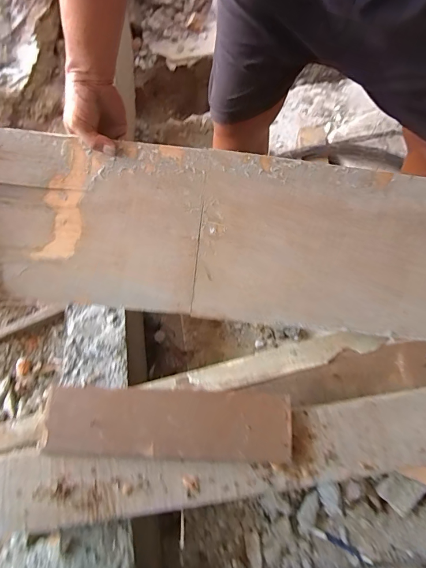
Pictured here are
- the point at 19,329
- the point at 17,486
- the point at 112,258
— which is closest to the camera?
the point at 112,258

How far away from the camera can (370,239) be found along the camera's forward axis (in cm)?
53.4

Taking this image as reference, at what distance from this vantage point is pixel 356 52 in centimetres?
48.8

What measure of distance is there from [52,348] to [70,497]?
542 millimetres

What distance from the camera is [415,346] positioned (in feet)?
2.769

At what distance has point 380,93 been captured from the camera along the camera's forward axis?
1.760 ft

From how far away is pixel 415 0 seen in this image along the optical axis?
40.4 centimetres

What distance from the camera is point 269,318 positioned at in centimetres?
56.2

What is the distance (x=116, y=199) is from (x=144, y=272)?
11.2 centimetres

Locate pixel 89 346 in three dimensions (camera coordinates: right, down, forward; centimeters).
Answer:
(-26.4, 13.2, 76.8)

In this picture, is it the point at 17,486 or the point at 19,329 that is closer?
the point at 17,486

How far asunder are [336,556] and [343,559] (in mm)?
18

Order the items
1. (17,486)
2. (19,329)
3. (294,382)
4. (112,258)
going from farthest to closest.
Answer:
(19,329)
(294,382)
(17,486)
(112,258)

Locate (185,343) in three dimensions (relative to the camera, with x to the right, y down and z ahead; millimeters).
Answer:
(-74, 160, 972)

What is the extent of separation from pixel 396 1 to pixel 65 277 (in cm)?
54.6

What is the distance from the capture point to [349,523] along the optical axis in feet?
2.829

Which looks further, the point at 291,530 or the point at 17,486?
the point at 291,530

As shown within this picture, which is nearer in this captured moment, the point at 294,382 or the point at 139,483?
the point at 139,483

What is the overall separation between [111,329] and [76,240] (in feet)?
0.967

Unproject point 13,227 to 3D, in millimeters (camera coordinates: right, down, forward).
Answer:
(-286, -81, 517)

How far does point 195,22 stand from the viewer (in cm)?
138.6

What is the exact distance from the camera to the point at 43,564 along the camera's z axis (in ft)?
2.851

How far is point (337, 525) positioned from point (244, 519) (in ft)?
0.732
